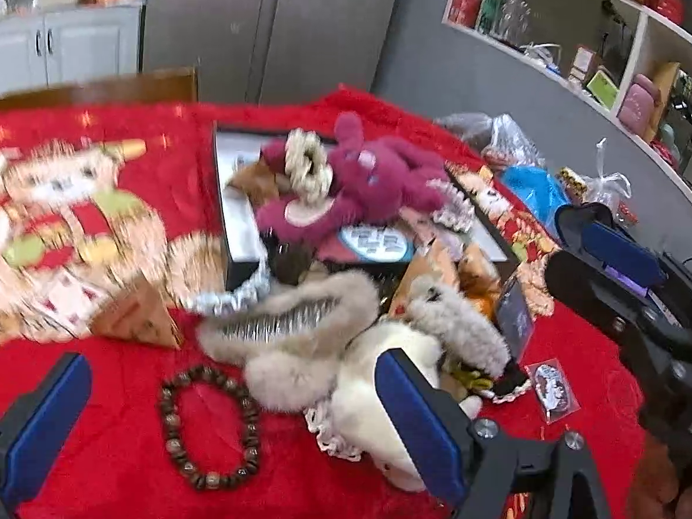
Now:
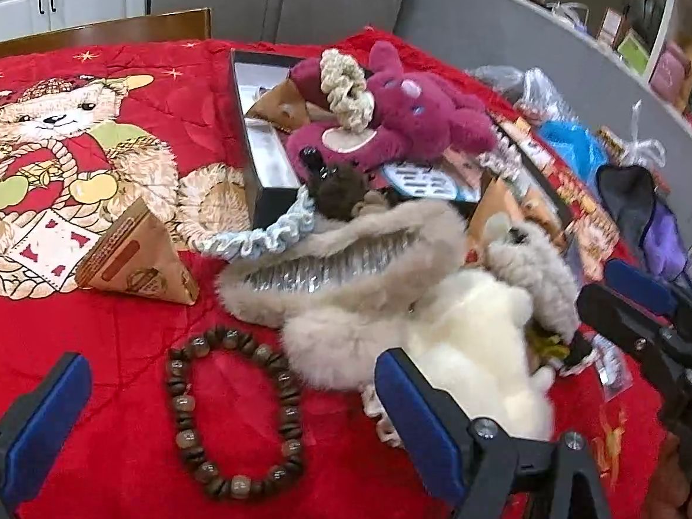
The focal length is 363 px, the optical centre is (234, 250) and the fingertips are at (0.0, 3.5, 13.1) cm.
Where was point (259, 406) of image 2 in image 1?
[228, 423]
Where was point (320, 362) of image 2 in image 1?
[271, 392]
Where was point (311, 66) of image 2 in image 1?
[279, 147]
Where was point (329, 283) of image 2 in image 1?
[279, 333]
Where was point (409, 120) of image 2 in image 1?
[365, 188]
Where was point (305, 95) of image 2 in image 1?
[274, 170]
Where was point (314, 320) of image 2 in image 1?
[267, 361]
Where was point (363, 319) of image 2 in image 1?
[302, 360]
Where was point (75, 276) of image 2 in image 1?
[89, 325]
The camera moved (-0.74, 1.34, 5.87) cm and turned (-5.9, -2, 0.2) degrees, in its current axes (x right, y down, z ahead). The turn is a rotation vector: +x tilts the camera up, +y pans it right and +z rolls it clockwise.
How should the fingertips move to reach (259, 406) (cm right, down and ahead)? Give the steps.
Match in image 1: (228, 423)
Lens distortion: too large to triangulate
Estimated depth ≈ 15.0 cm
Right of the camera ≈ 1.1 cm
Down from the camera ≈ 6.9 cm
From the fingertips = (right, down, depth) − fingertips = (1.1, 6.9, 15.0) − (0.0, 3.5, 13.1) = (1.1, 3.4, 1.9) cm
Between the fingers? no
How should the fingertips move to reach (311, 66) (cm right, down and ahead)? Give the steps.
Match in image 1: (279, 147)
Lens distortion: too large to triangulate
Estimated depth ≈ 24.6 cm
Right of the camera ≈ 5.9 cm
Down from the camera ≈ -14.0 cm
From the fingertips = (right, down, depth) − fingertips = (5.9, -14.0, 24.6) − (0.0, 3.5, 13.1) = (5.9, -17.5, 11.5) cm
Between the fingers? no
